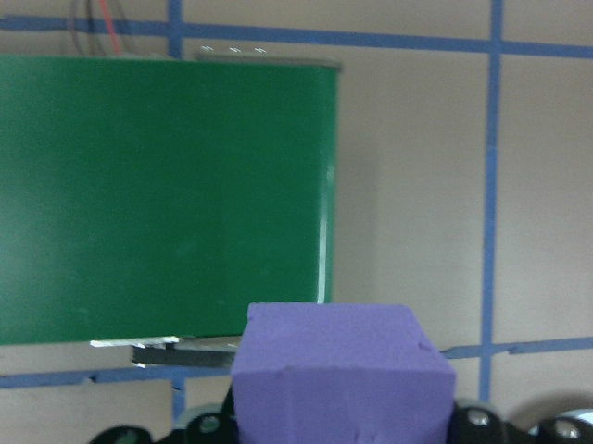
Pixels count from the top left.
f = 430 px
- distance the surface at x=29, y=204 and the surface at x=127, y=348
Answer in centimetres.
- 12.9 centimetres
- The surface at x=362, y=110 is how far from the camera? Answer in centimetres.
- 31.4 centimetres
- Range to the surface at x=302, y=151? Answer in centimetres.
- 23.8 centimetres
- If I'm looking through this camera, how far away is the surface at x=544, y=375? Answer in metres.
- 0.355 metres
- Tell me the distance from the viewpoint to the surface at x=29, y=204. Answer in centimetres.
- 22.0 centimetres
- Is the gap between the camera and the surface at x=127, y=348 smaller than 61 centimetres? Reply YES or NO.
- YES
